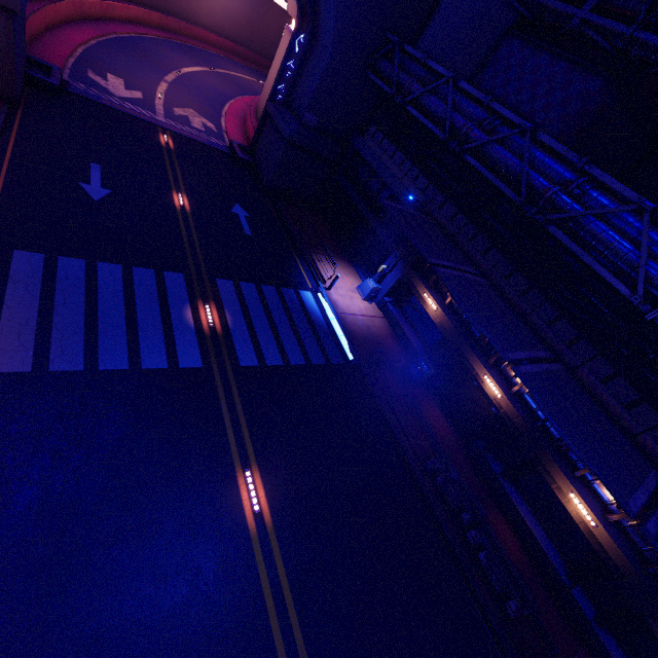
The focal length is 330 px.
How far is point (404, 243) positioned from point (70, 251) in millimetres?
14868

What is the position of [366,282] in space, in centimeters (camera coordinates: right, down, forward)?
(219, -273, 1920)

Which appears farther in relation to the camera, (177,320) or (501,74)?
(501,74)

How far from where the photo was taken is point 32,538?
6.48 meters

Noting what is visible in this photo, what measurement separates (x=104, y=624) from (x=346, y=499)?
21.3ft

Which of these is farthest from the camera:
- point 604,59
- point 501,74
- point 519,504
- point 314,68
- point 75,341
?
point 314,68

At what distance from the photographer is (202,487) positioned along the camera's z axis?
8609mm

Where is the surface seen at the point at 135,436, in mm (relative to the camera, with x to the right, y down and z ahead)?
(-5053, 2801, 8578)

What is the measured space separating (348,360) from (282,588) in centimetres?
889

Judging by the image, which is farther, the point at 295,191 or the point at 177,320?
the point at 295,191

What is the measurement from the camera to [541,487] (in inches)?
523

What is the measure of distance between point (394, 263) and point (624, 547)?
48.3ft

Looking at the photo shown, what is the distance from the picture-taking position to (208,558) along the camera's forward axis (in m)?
7.70

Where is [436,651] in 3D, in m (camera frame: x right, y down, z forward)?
(2.93, 8.78, 8.96)

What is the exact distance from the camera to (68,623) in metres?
6.02

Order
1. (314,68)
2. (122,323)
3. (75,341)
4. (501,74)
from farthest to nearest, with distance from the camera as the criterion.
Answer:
(314,68)
(501,74)
(122,323)
(75,341)

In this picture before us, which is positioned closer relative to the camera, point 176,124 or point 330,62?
point 330,62

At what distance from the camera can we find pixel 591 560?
11.8m

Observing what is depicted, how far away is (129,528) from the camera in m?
7.32

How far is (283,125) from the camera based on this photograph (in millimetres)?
20297

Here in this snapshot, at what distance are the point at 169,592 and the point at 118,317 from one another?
7.75 meters

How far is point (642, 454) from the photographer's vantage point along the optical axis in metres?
10.1

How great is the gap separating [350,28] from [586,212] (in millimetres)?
15795
